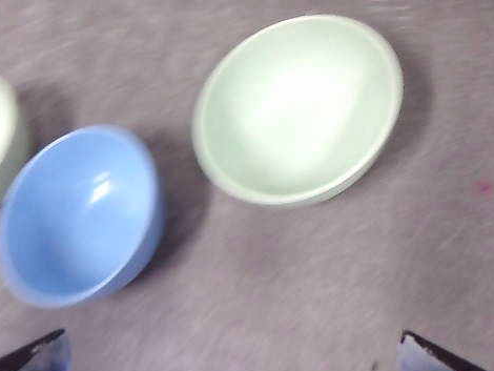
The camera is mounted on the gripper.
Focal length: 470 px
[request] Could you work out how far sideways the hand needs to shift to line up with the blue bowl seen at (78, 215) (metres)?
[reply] 0.136 meters to the left
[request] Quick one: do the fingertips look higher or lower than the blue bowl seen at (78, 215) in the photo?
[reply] lower
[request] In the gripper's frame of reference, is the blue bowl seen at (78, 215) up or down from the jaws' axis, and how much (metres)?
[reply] 0.048 meters down
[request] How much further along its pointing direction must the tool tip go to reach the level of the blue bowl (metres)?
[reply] around 0.278 meters
